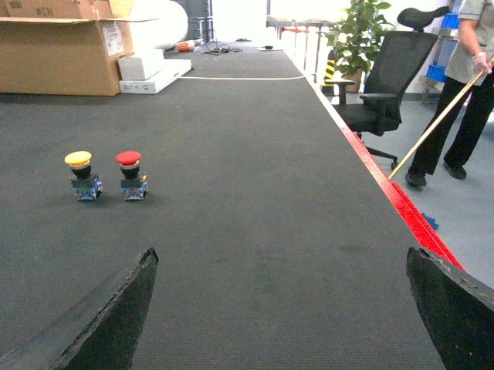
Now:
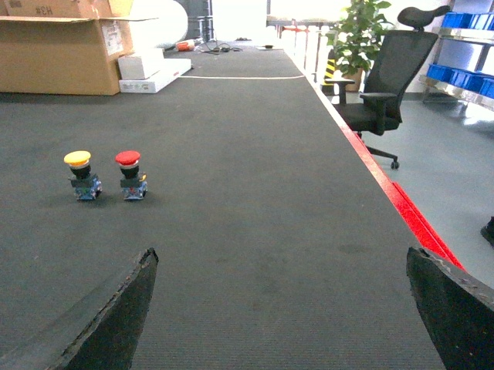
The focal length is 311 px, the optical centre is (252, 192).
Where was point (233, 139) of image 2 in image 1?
[233, 139]
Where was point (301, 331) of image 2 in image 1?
[301, 331]
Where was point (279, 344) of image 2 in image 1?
[279, 344]
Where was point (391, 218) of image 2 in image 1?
[391, 218]
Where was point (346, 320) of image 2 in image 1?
[345, 319]
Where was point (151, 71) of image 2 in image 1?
[151, 72]
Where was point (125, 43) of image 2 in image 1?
[125, 44]
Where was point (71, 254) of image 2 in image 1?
[71, 254]
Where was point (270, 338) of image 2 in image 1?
[270, 337]
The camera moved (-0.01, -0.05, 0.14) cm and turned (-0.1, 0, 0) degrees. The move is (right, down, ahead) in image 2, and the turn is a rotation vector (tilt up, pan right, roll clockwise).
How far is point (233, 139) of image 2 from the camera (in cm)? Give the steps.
Match in image 1: (233, 139)
Lens distortion: small
Without the rotation = (233, 139) rotated by (0.1, 0, 0) degrees = (233, 138)
Shift in y = 138 − 139 = -1 px, too small to triangulate
Depth ≈ 78.3 cm
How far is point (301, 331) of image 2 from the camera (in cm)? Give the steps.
Match in image 1: (301, 331)
Lens distortion: small
Without the rotation = (301, 331) rotated by (0.1, 0, 0) degrees = (301, 330)
Shift in y = 330 − 331 = -1 px, too small to triangulate
Depth ≈ 31.8 cm
